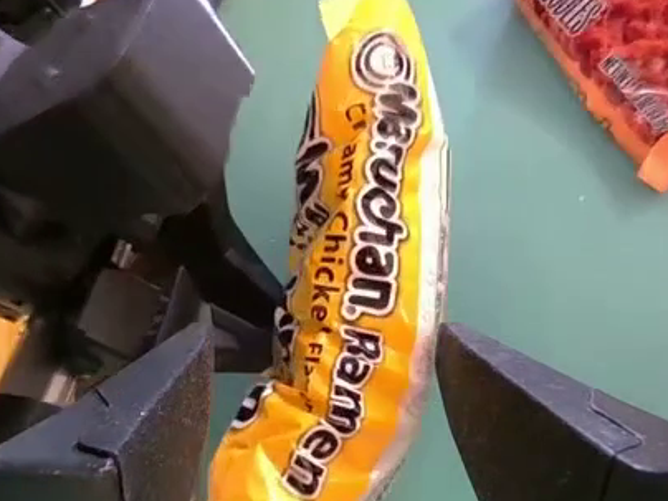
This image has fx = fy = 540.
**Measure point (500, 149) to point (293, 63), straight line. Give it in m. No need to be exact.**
0.12 metres

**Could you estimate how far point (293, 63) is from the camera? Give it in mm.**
281 millimetres

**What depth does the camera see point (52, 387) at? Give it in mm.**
131 millimetres

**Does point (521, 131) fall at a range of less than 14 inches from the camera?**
Yep

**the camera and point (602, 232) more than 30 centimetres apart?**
Nope

